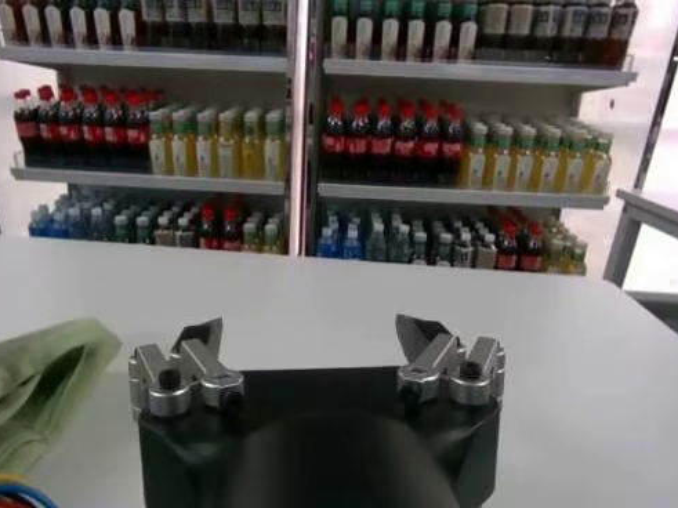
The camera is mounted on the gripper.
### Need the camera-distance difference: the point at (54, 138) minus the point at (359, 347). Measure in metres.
0.91

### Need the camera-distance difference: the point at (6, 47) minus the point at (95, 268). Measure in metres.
0.71

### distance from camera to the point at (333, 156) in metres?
1.36

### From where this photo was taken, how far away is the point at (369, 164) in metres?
1.38

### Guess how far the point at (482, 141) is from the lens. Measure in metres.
1.33

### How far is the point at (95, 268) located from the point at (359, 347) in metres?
0.34

